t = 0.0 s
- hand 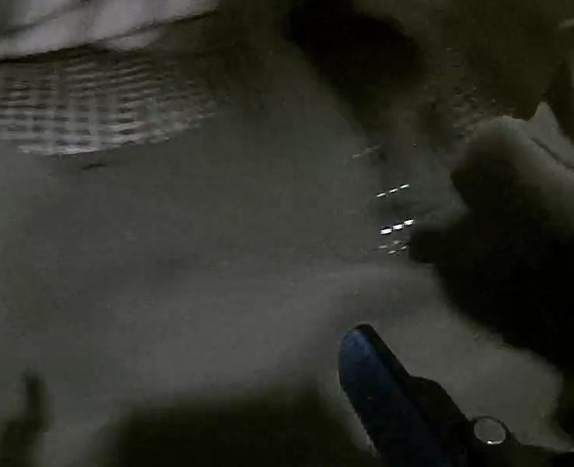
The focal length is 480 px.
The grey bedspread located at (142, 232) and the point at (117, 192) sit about 0.032 m from each other.
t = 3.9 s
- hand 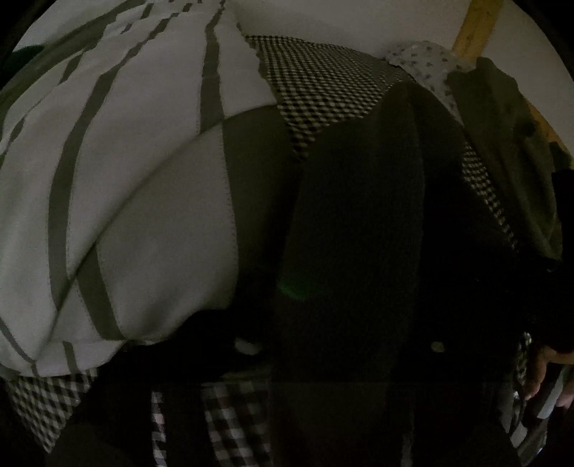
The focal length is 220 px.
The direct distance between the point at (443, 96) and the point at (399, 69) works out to 0.179 m.
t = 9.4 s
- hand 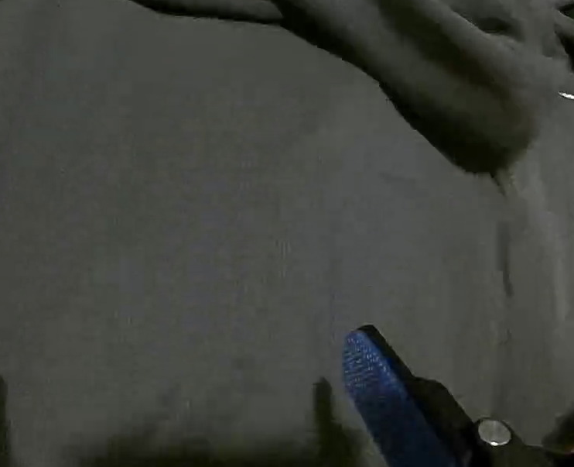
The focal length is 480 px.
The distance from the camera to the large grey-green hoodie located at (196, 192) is 0.150 m.
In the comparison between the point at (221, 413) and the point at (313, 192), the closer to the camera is the point at (221, 413).
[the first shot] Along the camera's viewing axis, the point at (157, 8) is 0.366 m out.
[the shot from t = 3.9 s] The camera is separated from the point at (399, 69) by 0.437 m.
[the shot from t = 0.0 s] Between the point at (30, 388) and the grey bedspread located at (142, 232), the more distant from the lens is the grey bedspread located at (142, 232).
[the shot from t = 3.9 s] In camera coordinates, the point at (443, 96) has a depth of 0.347 m.
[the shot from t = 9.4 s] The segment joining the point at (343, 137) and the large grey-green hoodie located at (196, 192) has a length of 0.065 m.
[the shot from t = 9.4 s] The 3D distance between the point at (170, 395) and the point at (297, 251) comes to 0.061 m.
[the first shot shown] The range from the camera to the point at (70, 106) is 0.302 m.
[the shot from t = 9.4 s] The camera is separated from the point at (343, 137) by 0.183 m.
